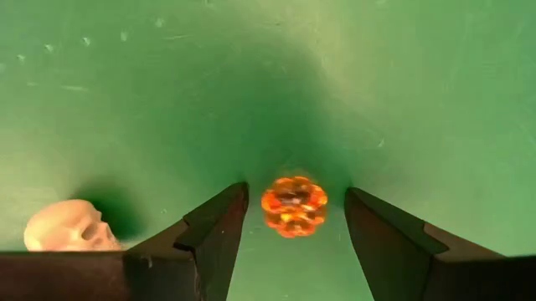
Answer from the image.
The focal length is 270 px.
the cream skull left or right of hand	left
